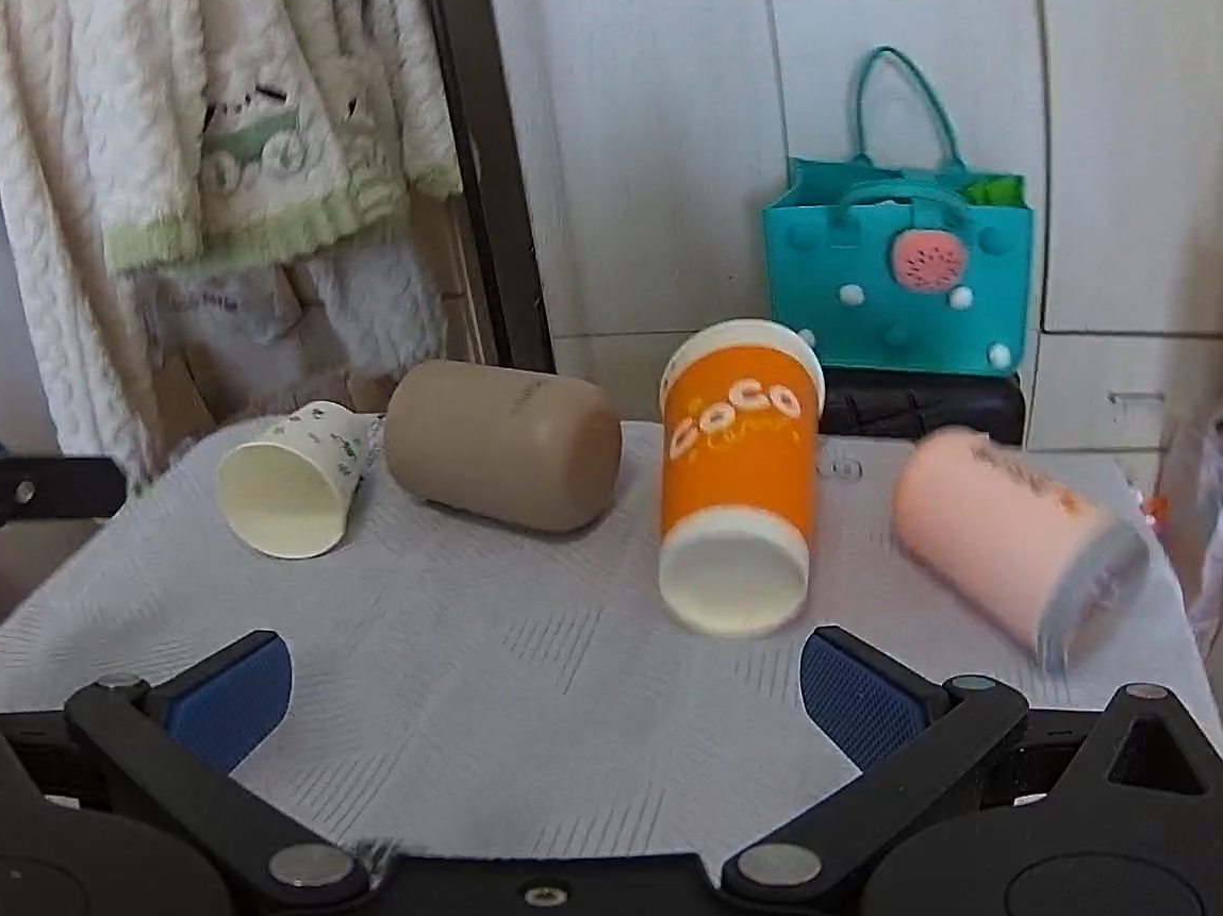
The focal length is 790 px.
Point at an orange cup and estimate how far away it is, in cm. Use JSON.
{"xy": [734, 487], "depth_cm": 29.2}
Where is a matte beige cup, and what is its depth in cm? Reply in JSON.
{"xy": [502, 462], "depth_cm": 35.8}
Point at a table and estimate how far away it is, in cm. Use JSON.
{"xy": [511, 673], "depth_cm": 30.5}
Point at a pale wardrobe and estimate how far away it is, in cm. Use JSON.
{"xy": [854, 35], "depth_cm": 79.3}
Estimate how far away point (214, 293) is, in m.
1.290
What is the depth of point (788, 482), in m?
0.297
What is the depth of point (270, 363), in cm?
145.7
